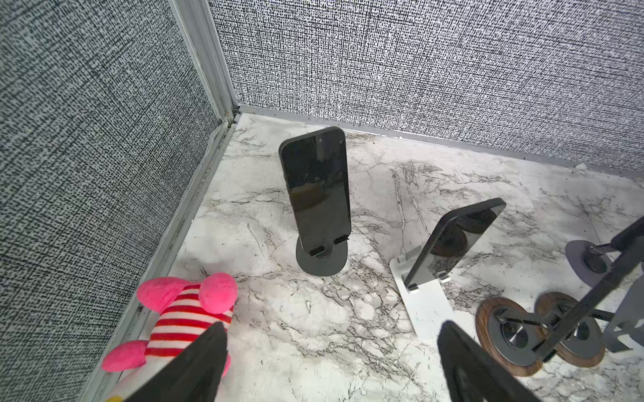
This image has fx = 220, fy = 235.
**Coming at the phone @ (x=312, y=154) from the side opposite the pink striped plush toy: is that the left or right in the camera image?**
right

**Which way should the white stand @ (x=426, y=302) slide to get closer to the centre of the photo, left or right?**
left

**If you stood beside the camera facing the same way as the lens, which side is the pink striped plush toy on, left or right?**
left

